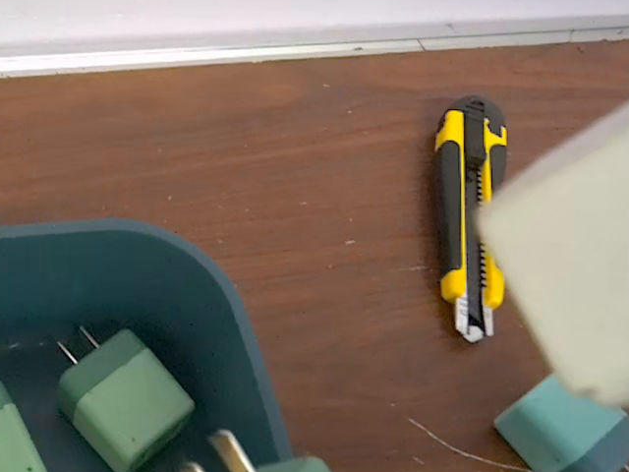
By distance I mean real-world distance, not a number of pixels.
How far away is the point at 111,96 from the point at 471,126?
8.49 inches

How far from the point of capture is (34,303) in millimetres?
270

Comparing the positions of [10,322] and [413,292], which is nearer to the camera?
[10,322]

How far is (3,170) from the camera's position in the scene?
13.59 inches

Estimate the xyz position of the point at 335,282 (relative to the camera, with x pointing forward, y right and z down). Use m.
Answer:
(0.375, 0.007, 0.025)

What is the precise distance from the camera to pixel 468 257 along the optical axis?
0.397 metres

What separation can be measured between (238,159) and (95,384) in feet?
0.603

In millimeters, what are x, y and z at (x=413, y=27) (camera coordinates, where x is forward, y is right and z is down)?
(535, 58, -132)

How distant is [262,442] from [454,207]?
214mm

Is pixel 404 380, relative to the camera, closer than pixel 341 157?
Yes

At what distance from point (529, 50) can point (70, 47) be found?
32.7 cm

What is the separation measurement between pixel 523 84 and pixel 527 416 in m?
0.265

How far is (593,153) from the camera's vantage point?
88 millimetres

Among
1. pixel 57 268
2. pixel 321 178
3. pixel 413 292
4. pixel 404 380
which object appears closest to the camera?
pixel 57 268

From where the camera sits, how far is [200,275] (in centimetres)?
26.9

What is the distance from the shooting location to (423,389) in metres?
0.351

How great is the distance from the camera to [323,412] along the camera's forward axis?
0.324m

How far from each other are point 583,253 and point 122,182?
1.023 feet

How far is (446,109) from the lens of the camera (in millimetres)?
470

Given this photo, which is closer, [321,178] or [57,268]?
[57,268]

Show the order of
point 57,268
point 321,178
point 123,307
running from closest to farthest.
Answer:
point 57,268 → point 123,307 → point 321,178

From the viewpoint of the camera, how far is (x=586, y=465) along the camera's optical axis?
0.327 metres

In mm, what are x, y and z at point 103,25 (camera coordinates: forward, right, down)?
(424, -135, -125)
